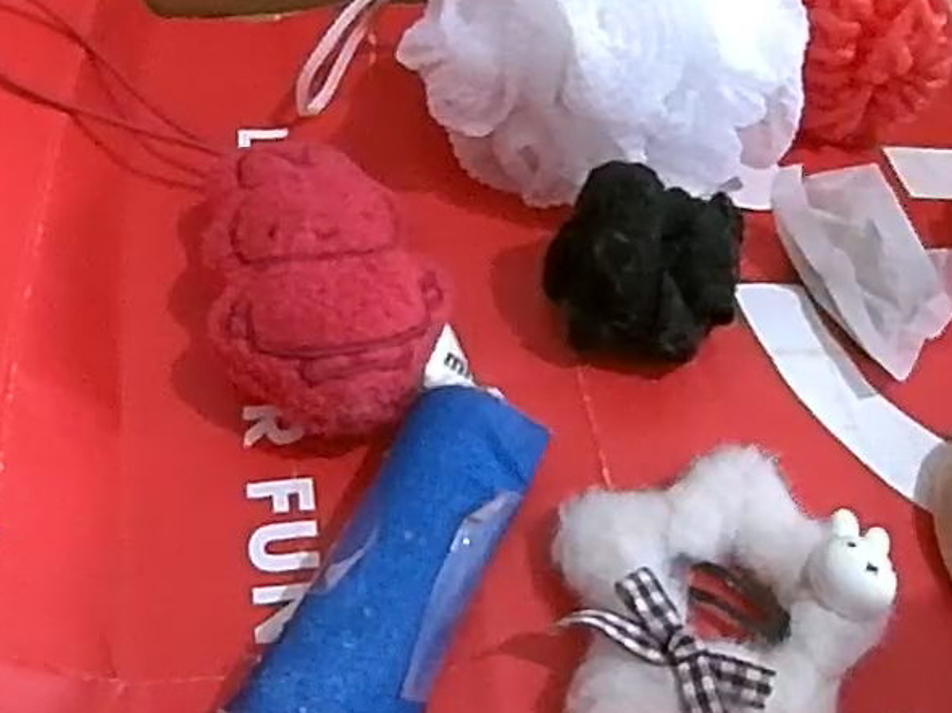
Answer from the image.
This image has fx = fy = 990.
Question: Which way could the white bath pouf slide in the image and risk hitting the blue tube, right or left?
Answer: left

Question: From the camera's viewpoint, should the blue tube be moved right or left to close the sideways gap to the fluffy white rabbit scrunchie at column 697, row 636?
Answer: right

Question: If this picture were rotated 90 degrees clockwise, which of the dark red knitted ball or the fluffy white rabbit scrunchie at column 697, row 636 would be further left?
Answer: the fluffy white rabbit scrunchie

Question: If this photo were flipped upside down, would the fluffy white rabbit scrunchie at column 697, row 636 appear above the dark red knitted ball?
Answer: yes

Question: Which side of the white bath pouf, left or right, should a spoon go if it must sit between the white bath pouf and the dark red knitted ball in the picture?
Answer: left

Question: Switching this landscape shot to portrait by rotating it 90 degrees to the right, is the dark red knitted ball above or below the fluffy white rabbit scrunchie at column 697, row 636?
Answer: above

